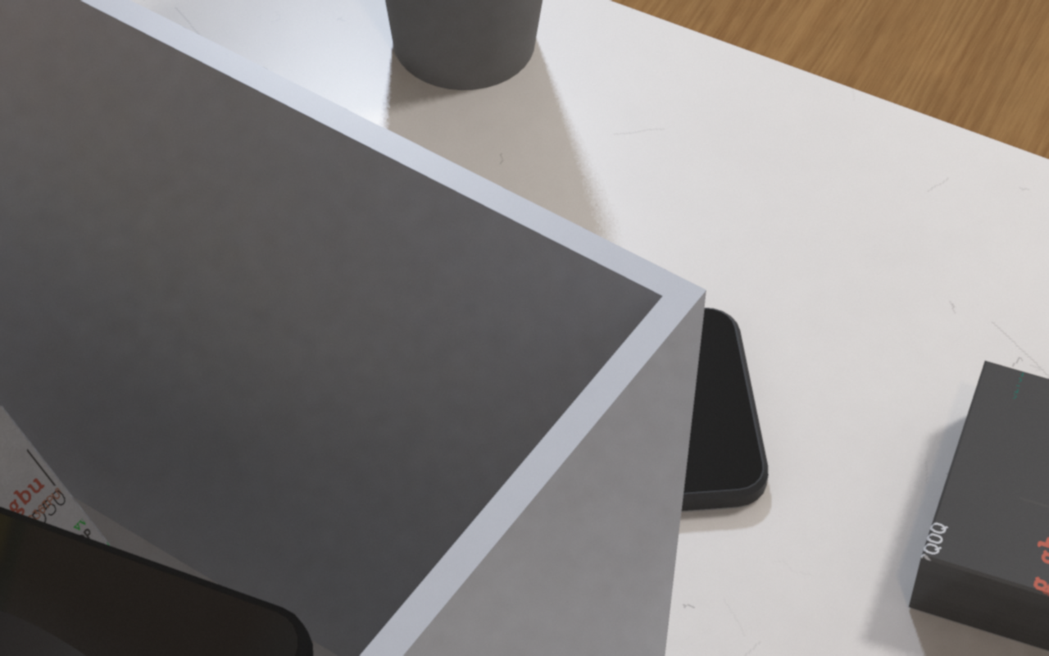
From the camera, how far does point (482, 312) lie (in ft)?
1.742

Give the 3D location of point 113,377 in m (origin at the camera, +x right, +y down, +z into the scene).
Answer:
(-0.111, 0.013, 0.655)

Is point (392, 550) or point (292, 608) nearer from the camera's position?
point (392, 550)

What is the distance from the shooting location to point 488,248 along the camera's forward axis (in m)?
0.514

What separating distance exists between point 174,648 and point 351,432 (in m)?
0.087

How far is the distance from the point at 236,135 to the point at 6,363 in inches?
6.93

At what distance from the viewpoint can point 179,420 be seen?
25.54 inches

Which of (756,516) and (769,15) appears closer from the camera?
(756,516)

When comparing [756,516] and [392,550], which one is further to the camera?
[756,516]

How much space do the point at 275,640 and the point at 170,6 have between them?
0.386 meters

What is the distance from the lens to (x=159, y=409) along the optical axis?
65.2 cm

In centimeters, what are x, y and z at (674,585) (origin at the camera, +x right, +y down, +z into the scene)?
(4.4, 7.5, 70.8)

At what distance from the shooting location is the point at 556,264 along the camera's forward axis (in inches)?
19.82

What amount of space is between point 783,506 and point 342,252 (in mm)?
226

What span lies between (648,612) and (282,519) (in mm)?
129

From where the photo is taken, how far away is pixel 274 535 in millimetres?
661

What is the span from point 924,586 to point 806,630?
0.036 m

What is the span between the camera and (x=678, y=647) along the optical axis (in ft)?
2.280

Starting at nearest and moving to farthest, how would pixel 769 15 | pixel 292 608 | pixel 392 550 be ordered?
pixel 392 550, pixel 292 608, pixel 769 15

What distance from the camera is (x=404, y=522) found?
24.17 inches

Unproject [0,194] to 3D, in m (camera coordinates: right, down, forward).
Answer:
(-0.134, -0.034, 0.624)

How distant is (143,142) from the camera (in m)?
0.566

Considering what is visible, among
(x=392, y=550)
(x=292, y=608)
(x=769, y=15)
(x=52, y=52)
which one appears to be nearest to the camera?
(x=52, y=52)
